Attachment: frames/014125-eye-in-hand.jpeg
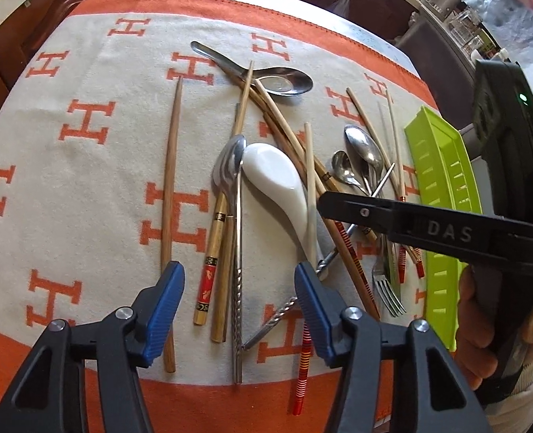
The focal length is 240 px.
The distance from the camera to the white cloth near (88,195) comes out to 13.9cm.
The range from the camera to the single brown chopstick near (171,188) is 16.1cm.
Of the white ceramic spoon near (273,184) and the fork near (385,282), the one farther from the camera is the fork.
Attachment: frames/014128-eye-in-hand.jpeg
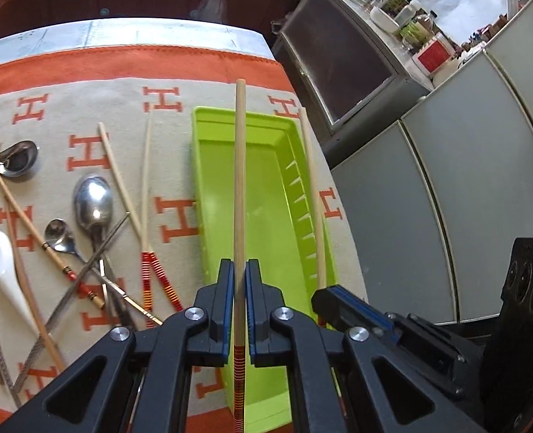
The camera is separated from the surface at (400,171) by 56.9cm.
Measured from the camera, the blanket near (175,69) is 26.6cm away.
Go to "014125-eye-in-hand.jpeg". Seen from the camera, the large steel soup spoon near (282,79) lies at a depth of 21.9cm.
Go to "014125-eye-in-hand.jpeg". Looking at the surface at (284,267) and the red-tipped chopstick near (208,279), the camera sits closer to the red-tipped chopstick near (208,279).
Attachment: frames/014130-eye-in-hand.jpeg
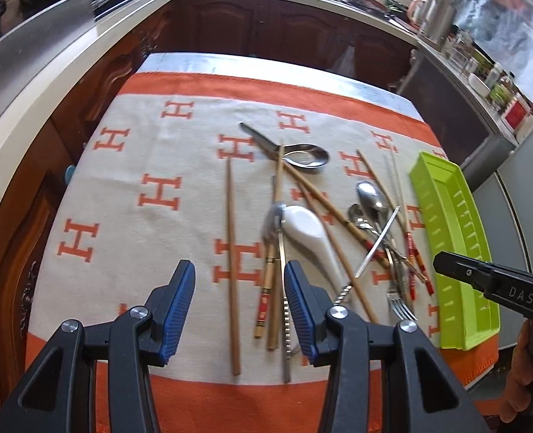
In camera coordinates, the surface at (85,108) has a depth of 30.1cm.
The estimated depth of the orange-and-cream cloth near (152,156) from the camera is 26.9cm.
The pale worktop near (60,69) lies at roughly 19.2cm from the camera.
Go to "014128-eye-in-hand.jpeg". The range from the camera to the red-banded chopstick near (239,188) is 12.6cm.
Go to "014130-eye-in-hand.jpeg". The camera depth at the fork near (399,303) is 24.1cm.
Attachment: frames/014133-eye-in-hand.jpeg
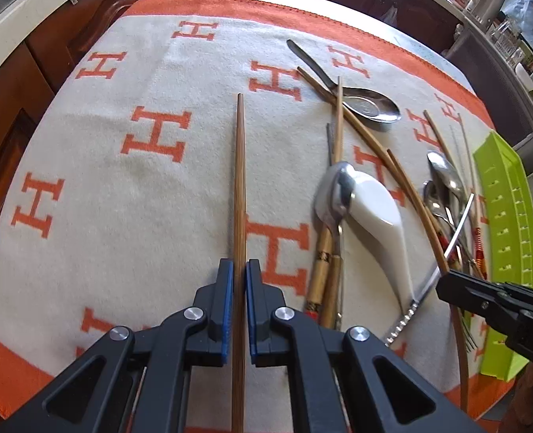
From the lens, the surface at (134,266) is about 12.5cm away.
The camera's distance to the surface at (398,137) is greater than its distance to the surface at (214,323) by 12.4cm.
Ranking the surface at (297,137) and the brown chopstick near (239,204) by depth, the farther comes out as the surface at (297,137).
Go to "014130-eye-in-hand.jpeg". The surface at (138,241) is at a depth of 21.8cm.
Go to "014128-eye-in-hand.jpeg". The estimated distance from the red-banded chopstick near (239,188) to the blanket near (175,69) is 25.0cm.
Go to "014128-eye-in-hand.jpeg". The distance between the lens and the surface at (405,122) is 53.6cm.
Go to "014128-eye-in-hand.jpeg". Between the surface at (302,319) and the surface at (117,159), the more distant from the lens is the surface at (117,159).
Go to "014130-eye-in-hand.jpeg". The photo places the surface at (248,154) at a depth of 29.9cm.
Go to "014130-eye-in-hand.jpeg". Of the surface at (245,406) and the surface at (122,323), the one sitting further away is the surface at (245,406).
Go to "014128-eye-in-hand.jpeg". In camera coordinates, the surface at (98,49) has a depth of 21.8cm.
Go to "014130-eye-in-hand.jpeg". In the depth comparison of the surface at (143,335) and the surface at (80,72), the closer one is the surface at (143,335).
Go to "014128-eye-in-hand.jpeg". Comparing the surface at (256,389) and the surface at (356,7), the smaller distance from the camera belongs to the surface at (256,389).
